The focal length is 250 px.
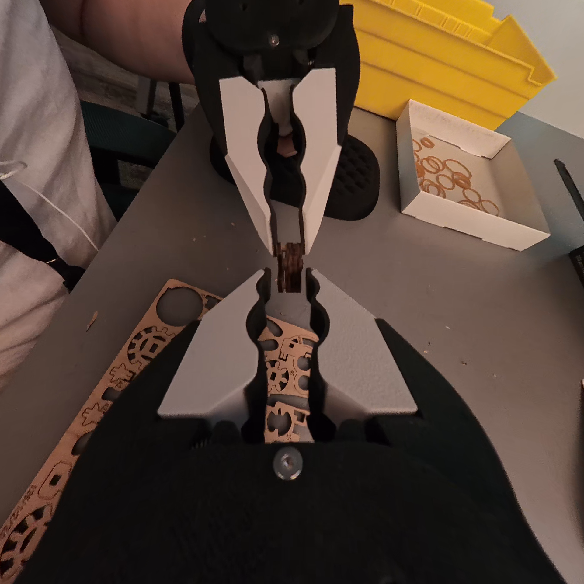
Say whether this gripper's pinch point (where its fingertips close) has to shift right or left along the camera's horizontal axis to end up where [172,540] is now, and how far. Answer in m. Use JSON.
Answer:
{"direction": "left", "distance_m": 0.018}

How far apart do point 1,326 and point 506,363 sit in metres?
0.414

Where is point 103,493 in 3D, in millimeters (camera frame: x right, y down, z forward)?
(-38, 40, 49)

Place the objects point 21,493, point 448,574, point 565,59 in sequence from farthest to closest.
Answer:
point 565,59, point 21,493, point 448,574

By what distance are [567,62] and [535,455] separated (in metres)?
3.355

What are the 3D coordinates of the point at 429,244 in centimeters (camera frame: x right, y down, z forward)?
(15.5, -5.4, 27.7)

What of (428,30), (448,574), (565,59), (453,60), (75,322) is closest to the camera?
(448,574)

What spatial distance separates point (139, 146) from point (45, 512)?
428 millimetres

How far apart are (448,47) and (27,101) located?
1.348 feet

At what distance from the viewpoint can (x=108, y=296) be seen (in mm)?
174

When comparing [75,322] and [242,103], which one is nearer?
[242,103]

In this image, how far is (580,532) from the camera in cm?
18.2

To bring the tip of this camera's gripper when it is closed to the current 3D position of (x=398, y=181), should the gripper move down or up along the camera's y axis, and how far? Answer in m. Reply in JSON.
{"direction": "up", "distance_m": 0.128}

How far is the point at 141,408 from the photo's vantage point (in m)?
0.064

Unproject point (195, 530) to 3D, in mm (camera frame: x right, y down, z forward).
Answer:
(-16, 41, 42)

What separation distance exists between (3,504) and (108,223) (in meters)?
0.234

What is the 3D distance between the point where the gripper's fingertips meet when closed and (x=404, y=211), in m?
0.202

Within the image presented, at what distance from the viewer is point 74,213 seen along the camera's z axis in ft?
0.699

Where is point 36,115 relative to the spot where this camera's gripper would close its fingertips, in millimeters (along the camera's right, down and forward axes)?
(-175, -109, 16)

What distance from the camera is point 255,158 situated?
142mm

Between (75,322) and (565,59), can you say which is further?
(565,59)

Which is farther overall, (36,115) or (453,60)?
(453,60)

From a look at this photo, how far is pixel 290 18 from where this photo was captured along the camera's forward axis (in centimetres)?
13.2

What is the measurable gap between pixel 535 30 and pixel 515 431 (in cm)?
315.6

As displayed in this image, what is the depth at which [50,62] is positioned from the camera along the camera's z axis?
176 mm

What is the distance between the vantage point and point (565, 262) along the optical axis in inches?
12.77

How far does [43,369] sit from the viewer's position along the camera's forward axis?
147 mm
